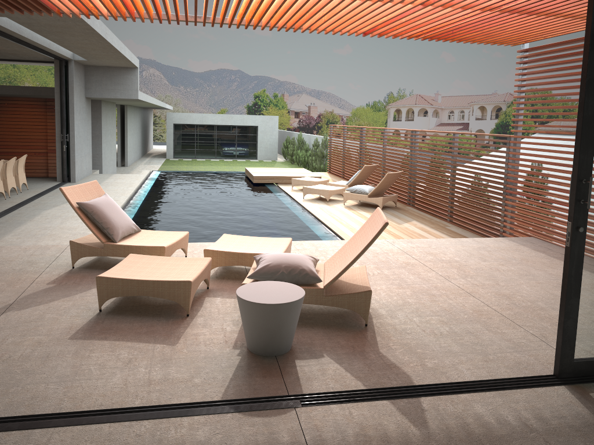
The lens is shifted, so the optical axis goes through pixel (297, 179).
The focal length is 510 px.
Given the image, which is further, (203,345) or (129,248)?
(129,248)

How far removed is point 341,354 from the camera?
11.4ft

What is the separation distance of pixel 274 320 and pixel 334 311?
105 centimetres

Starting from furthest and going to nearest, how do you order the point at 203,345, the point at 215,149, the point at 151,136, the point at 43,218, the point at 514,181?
the point at 151,136
the point at 215,149
the point at 43,218
the point at 514,181
the point at 203,345

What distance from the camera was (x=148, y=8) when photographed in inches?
234

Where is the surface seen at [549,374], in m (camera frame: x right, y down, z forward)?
(1.61, 1.25, 3.28)

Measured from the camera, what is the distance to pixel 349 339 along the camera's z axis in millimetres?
3726

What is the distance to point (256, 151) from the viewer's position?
32131 millimetres

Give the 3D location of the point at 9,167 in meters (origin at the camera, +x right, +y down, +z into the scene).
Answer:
(-6.18, -0.27, 11.02)

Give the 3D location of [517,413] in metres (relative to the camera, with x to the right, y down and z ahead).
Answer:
(1.20, 1.28, 2.79)

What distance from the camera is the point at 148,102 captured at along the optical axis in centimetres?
1881

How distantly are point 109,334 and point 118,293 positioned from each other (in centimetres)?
44

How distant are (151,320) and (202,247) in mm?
2299

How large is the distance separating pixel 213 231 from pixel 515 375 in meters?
5.95

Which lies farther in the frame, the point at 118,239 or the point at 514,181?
the point at 514,181

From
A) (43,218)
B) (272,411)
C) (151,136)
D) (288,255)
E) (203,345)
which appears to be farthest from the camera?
(151,136)

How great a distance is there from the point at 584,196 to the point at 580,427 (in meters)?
1.28

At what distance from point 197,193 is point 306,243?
6651 mm

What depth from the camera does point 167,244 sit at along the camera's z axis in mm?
5177

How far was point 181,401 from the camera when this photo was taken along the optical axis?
112 inches

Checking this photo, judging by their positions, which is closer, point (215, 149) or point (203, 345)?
point (203, 345)

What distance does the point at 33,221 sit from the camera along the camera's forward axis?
8.81 metres

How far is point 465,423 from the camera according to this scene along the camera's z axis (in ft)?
8.81
